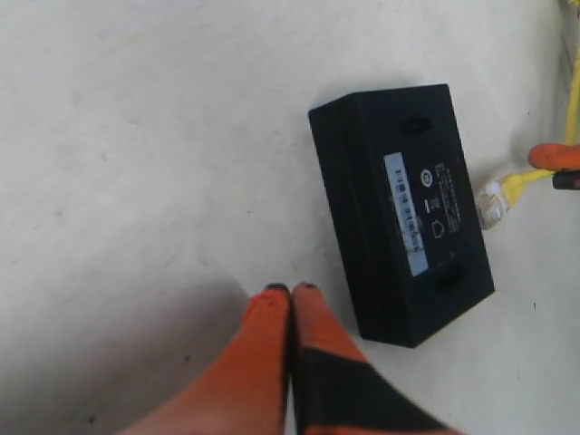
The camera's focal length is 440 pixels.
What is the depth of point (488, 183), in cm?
21.6
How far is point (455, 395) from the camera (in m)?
0.183
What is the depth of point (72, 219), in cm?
10.4
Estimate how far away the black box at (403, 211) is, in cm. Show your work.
Physical size: about 7.9 cm
Opposite edges: (376, 92), (432, 334)
Size in pixels = sqrt((432 - 376)^2 + (334 - 92)^2) = 248 px
Distance = focal length * physical size / size in pixels = 440 * 7.9 / 248 = 14.0 cm
